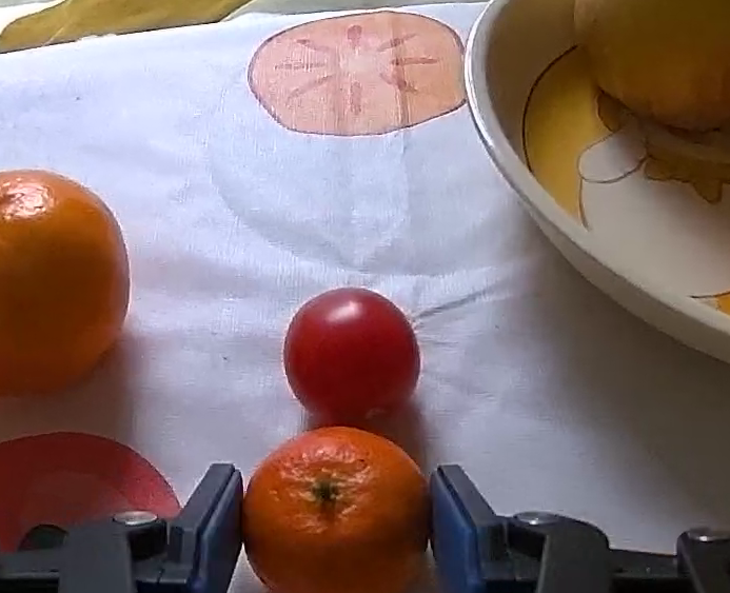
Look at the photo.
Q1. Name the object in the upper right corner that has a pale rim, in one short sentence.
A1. It is a cream bowl with a yellow pattern inside.

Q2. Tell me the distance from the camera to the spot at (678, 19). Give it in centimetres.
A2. 21.3cm.

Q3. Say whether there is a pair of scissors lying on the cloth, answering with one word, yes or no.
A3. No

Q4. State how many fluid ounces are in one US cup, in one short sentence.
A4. There are eight fluid ounces in one US cup.

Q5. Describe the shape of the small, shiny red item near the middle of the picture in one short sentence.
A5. It is round, like a ball.

